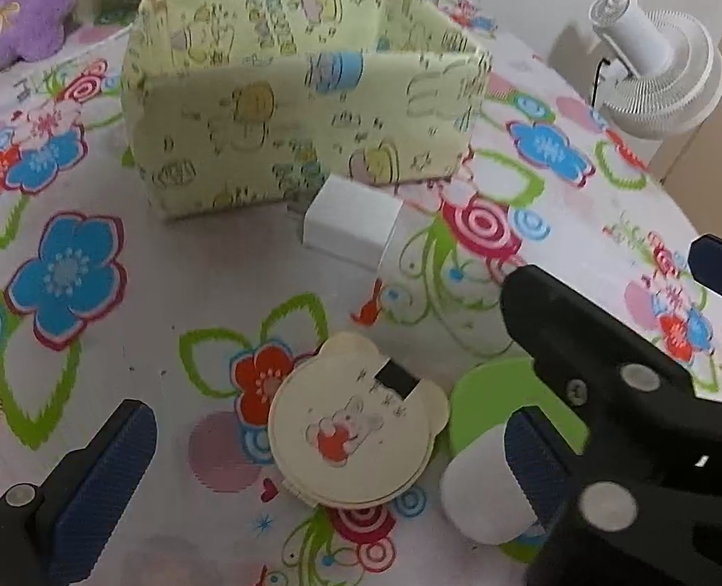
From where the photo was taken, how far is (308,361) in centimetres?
19.9

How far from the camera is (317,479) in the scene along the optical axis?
0.171 meters

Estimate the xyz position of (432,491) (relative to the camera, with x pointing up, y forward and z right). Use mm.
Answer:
(-91, 183, 34)

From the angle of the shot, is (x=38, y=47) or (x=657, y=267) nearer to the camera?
(x=657, y=267)

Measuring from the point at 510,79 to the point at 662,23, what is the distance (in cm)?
54.4

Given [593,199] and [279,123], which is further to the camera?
[593,199]

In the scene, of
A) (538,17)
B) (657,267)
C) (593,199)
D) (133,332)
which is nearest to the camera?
(133,332)

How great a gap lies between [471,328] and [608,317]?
156 mm

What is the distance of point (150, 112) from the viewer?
0.556 ft

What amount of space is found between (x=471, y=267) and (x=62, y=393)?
0.237m

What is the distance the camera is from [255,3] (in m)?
0.265

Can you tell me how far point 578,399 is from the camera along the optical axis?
72mm

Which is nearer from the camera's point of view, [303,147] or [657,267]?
[303,147]

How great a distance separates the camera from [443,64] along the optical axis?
202 millimetres

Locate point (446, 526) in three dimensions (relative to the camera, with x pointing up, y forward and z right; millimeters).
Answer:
(-105, 175, 40)

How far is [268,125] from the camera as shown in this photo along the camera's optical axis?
0.663ft

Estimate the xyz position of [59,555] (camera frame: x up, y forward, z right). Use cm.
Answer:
(-5.0, 5.6, -5.5)

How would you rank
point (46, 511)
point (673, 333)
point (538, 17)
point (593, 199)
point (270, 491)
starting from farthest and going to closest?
point (538, 17), point (593, 199), point (673, 333), point (270, 491), point (46, 511)

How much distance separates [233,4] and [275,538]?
1.106 feet

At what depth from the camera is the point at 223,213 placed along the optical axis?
24.9cm

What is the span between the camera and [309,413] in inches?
7.32

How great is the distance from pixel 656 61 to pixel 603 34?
11.3 cm

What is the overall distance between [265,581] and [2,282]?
22.7 centimetres
